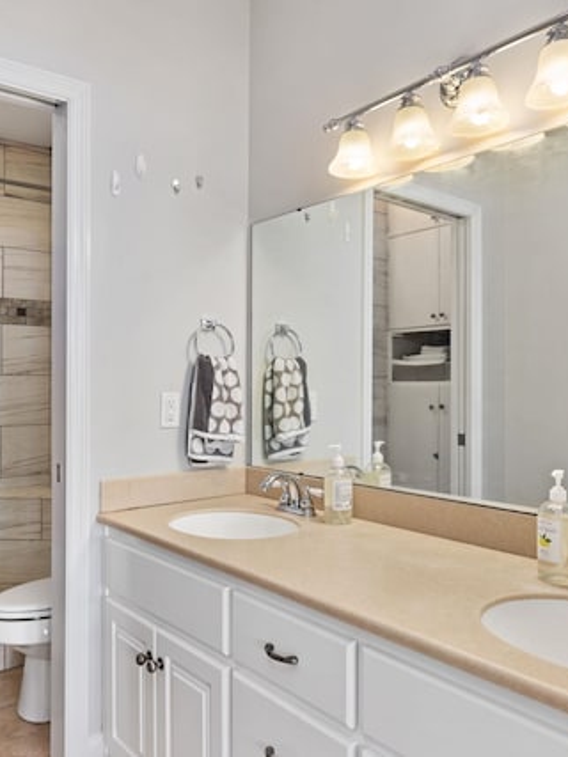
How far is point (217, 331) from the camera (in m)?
2.24
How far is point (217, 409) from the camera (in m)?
2.13
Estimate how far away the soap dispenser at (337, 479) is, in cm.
179.1
